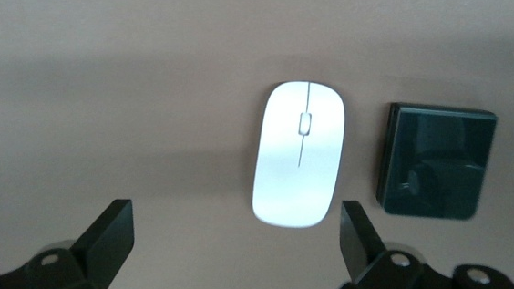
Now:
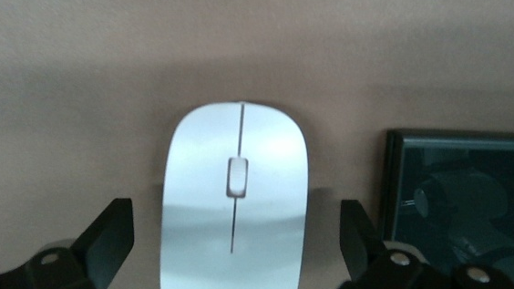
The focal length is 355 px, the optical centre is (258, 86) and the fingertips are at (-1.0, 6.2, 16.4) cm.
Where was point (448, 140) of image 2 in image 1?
[427, 110]
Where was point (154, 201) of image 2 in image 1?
[251, 142]
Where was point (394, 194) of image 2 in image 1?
[390, 148]
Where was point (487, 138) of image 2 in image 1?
[450, 110]
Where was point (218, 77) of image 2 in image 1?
[292, 66]
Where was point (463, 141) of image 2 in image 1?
[435, 111]
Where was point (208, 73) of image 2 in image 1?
[286, 63]
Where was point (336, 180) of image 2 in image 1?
[357, 133]
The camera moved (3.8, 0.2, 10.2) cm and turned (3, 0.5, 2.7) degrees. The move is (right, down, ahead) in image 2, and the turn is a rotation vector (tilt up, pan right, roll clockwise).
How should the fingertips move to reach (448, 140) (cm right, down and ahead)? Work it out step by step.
In image 1: (427, 110)
Lens distortion: small
With the camera's turn undone = (427, 110) rotated by (-3, -0.5, -2.7) degrees = (425, 121)
Shift in x = 425 − 448 = -23 px
Pixels from centre = 425 − 258 = 167 px
Depth = (focal length × move right − pixels from centre × move ahead) / shift = (355 × 3.8 − 167 × 10.2) / (-23) = (1349 − 1703.4) / (-23) = -354.4 / (-23) = 15.4 cm
Right of the camera = (x − centre x) × depth / focal length = (448 − 258) × 15.4 / 355 = 8.2 cm
Down from the camera = (y − centre y) × depth / focal length = (140 − 86) × 15.4 / 355 = 2.3 cm
Offset = (right, down, depth) − fingertips = (8.2, 2.3, 15.4) − (-1.0, 6.2, 16.4) = (9.2, -3.9, -1.0) cm
Would the fingertips close on that exact spot? no
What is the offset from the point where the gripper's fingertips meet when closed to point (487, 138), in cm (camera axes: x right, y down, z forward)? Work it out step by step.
In image 1: (450, 110)
Lens distortion: small
With the camera's turn undone = (450, 110) rotated by (-3, -0.5, -2.7) degrees = (448, 120)
Shift in x = 448 − 487 = -39 px
Pixels from centre = 448 − 258 = 190 px
Depth = (focal length × move right − pixels from centre × move ahead) / shift = (355 × 3.8 − 190 × 10.2) / (-39) = (1349 − 1938) / (-39) = -589 / (-39) = 15.1 cm
Right of the camera = (x − centre x) × depth / focal length = (487 − 258) × 15.1 / 355 = 9.7 cm
Down from the camera = (y − centre y) × depth / focal length = (138 − 86) × 15.1 / 355 = 2.2 cm
Offset = (right, down, depth) − fingertips = (9.7, 2.2, 15.1) − (-1.0, 6.2, 16.4) = (10.7, -4.0, -1.3) cm
Would the fingertips close on that exact spot? no
